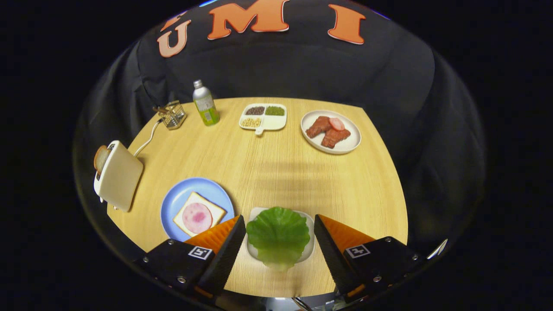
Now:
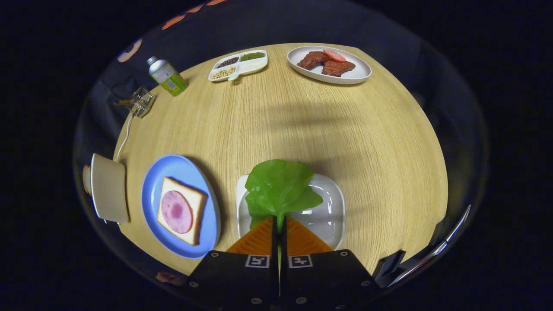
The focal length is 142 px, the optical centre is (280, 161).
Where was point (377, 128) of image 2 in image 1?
[349, 188]
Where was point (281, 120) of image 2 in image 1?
[285, 175]
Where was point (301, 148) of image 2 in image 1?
[294, 195]
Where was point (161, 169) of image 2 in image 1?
[191, 185]
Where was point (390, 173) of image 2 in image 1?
[350, 218]
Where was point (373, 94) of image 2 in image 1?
[355, 161]
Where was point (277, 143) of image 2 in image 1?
[280, 191]
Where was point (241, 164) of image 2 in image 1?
[255, 199]
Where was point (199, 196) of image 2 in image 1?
[221, 211]
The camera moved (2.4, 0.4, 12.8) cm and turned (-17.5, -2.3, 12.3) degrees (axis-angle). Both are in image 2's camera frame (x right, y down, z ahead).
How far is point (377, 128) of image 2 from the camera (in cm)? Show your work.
Match in image 1: (349, 188)
Lens distortion: too large to triangulate
Estimated depth ≈ 20.1 cm
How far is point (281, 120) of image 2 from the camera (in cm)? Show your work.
Match in image 1: (285, 175)
Lens distortion: too large to triangulate
Estimated depth ≈ 22.7 cm
